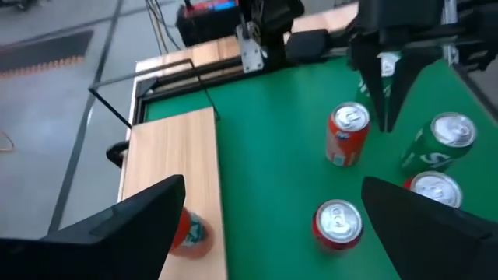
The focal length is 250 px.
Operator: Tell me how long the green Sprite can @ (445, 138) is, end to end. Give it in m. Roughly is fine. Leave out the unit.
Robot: 0.13
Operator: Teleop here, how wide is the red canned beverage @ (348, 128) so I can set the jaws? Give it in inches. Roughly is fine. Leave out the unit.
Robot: 2
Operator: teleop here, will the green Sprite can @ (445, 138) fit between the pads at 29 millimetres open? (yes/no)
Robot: No.
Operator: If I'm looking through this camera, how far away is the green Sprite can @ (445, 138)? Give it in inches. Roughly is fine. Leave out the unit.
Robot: 13
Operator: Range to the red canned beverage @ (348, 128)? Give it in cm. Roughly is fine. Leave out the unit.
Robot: 38
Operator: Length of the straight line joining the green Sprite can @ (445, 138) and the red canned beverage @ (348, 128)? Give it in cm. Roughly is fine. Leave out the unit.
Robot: 13
